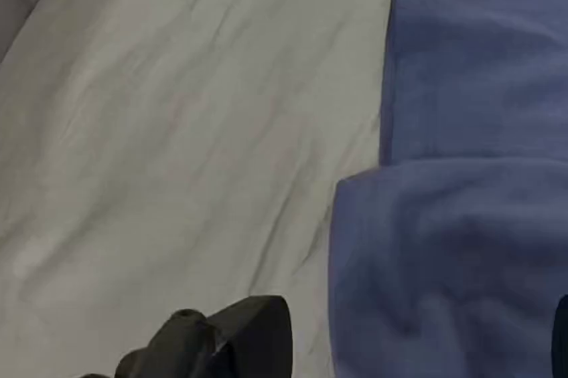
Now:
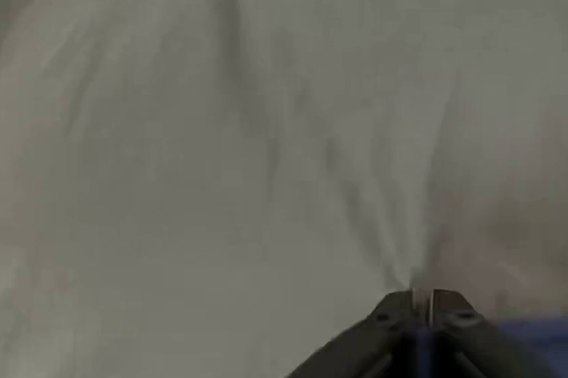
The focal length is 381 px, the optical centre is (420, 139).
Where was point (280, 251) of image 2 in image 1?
out of view
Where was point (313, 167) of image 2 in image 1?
out of view
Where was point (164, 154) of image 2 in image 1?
out of view
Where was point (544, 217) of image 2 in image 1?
out of view
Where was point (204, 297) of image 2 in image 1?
out of view
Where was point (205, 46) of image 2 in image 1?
out of view
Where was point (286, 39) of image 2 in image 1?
out of view
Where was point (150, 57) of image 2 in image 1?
out of view
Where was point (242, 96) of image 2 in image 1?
out of view
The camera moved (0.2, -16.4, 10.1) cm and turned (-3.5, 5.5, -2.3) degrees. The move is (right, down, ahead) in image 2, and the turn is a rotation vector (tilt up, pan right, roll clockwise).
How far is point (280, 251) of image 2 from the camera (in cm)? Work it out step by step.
Match in image 1: out of view, so can't triangulate
Estimated depth ≈ 11.7 cm
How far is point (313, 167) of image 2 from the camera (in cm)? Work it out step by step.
Match in image 1: out of view, so can't triangulate
Estimated depth ≈ 13.0 cm
